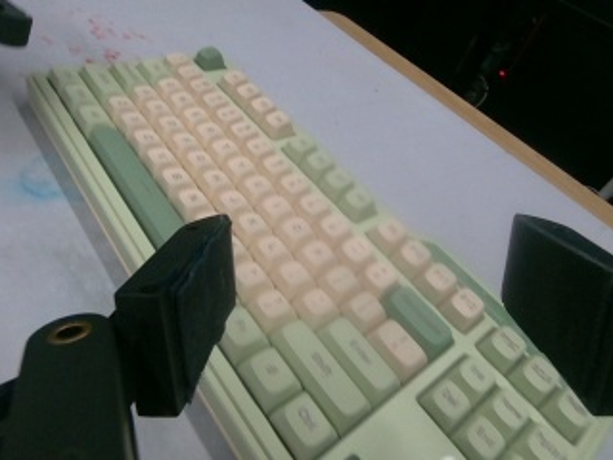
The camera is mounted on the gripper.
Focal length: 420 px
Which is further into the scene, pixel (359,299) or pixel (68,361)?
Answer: pixel (359,299)
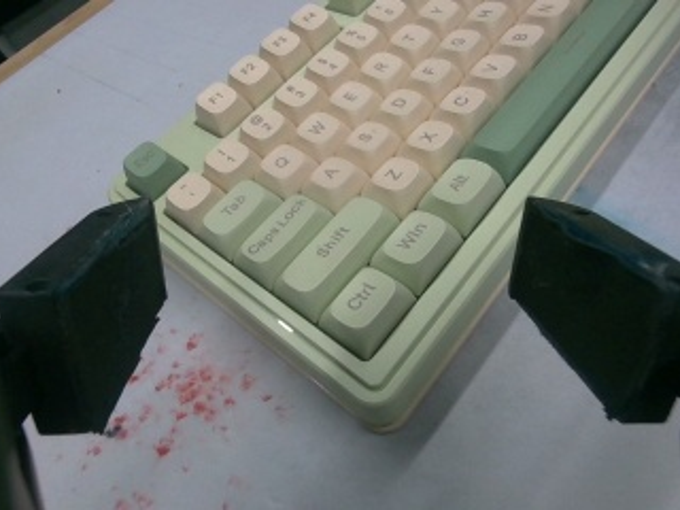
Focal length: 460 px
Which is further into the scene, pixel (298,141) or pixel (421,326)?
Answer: pixel (298,141)
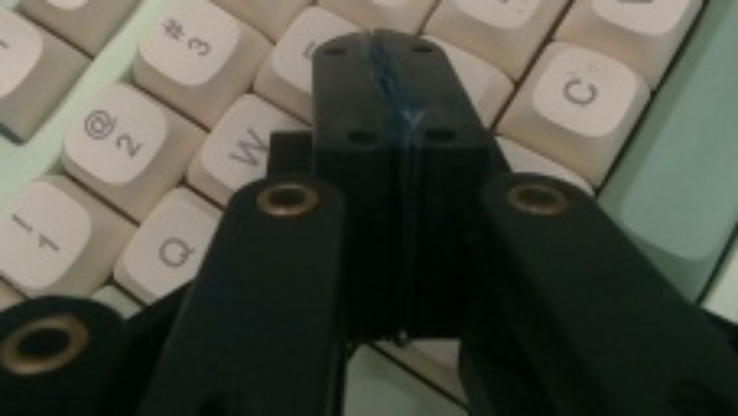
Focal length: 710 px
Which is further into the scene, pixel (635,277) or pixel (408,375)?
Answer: pixel (408,375)
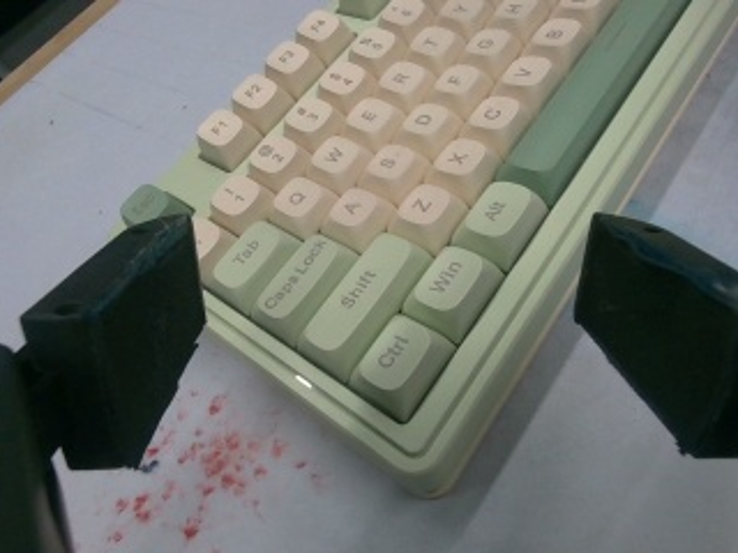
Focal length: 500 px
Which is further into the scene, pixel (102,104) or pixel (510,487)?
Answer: pixel (102,104)
